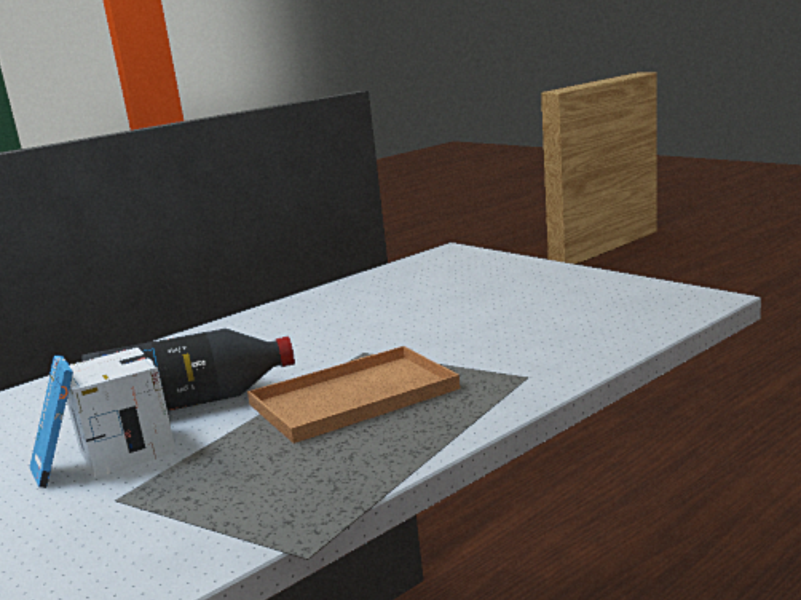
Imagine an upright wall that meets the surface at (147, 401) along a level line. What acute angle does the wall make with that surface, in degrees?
about 0 degrees

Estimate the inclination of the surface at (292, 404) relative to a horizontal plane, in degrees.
about 0 degrees

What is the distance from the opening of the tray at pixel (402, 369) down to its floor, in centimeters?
about 1.3 cm

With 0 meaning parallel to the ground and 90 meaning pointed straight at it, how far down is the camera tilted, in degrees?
about 18 degrees

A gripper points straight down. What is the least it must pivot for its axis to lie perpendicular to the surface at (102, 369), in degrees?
about 0 degrees

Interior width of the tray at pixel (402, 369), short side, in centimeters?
about 10.4 cm

